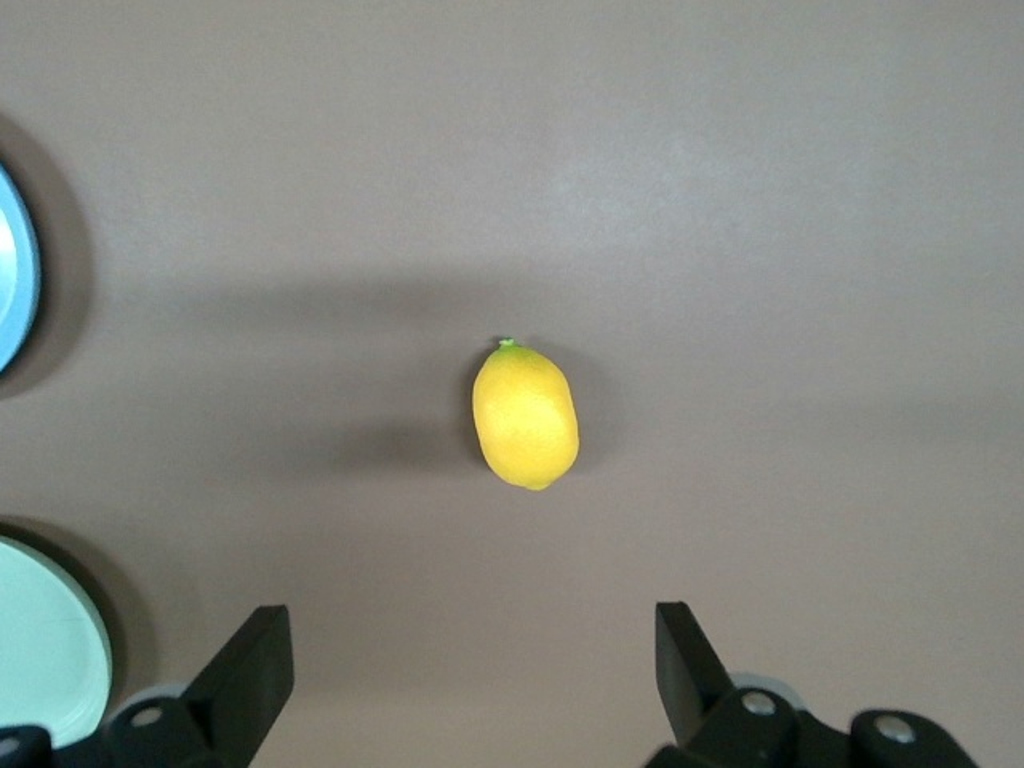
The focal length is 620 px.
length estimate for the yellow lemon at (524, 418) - 3.6 inches
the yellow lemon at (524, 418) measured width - 2.3 inches
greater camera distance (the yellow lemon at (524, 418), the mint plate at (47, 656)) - the mint plate
